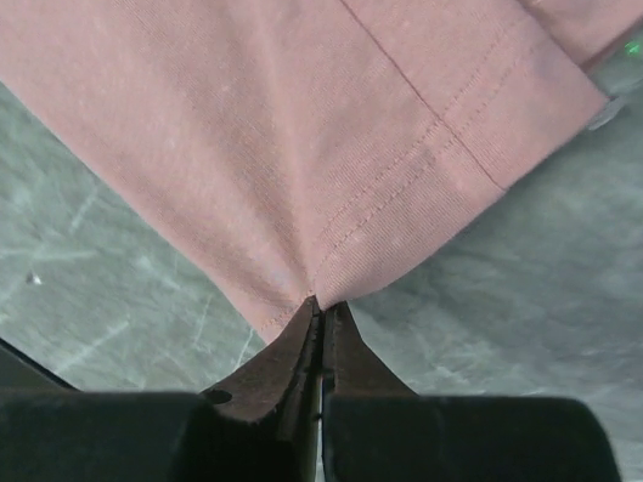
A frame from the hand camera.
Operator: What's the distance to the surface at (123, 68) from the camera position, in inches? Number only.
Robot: 6.4
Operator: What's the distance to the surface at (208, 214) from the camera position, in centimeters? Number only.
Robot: 17.1
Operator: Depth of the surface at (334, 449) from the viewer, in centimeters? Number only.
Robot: 3.2
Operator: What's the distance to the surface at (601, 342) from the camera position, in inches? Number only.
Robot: 6.0
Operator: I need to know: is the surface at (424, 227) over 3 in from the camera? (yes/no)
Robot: Yes.
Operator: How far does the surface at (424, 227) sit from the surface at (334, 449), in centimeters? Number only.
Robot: 11.1
